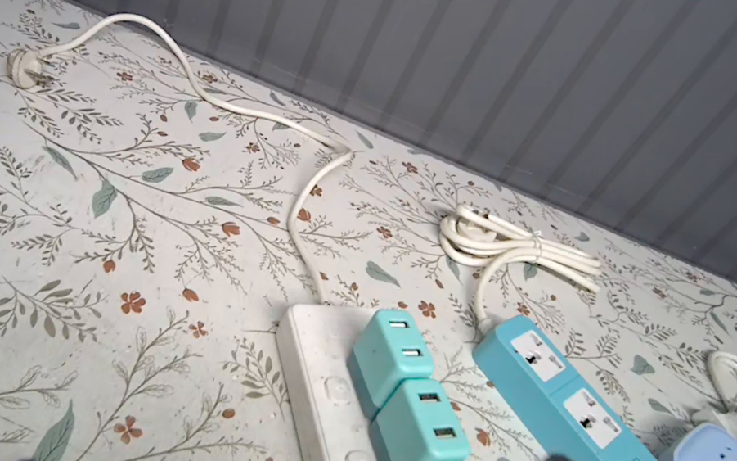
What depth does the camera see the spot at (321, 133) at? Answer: That's 58.8 centimetres.
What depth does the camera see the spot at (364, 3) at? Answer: That's 60.1 centimetres.
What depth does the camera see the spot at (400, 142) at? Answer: That's 66.8 centimetres.
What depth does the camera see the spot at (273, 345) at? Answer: That's 37.5 centimetres.
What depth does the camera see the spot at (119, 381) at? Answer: That's 30.6 centimetres.
